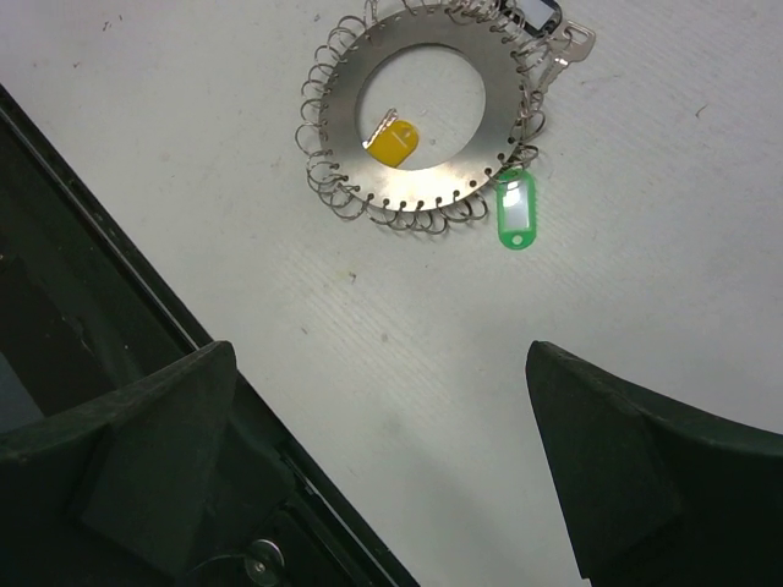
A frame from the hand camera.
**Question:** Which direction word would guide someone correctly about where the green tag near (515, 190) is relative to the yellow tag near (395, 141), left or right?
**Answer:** right

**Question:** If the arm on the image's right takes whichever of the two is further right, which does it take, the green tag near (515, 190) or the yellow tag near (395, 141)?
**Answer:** the green tag

